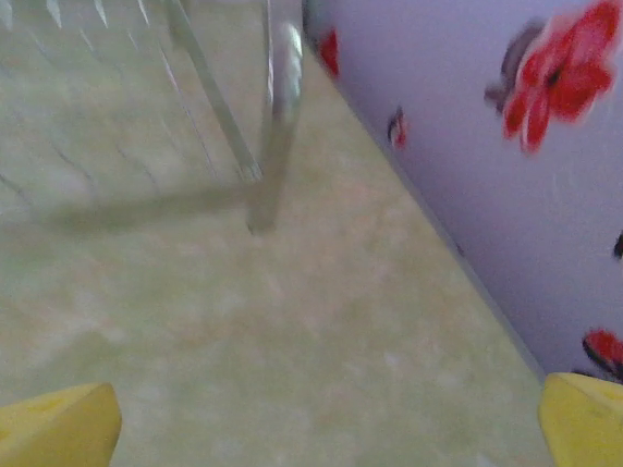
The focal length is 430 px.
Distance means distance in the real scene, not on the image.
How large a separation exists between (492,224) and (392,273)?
0.121 meters

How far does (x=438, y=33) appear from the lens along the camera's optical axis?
0.397 metres

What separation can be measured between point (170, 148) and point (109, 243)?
106 millimetres

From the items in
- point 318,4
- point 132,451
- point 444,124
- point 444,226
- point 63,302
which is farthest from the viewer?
point 318,4

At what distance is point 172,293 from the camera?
0.291 m

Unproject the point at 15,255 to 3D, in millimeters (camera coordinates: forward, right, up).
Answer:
(284, -197, -15)

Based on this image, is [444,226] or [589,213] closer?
[589,213]

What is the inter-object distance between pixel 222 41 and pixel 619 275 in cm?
44.3

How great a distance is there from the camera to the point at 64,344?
257 millimetres

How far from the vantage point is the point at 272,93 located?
24.1 centimetres

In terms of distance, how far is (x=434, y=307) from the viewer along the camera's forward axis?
1.074ft

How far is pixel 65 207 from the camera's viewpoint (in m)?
0.314

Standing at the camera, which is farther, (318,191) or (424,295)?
(318,191)

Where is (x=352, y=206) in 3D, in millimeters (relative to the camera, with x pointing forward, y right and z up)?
(372, 36, 24)

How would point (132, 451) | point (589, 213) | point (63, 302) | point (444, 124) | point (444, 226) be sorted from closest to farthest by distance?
point (132, 451)
point (63, 302)
point (589, 213)
point (444, 124)
point (444, 226)

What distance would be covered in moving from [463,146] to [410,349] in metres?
0.207

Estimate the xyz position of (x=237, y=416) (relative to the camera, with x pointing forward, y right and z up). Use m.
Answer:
(0.253, -0.044, -0.109)

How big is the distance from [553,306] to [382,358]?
16.3cm

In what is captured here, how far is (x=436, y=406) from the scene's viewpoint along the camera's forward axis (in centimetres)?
28.1

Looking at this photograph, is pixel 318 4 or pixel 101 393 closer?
pixel 101 393

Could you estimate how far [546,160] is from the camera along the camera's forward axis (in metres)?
0.327

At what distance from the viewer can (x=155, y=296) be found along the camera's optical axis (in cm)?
28.7

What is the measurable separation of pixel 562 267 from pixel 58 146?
41.7 cm
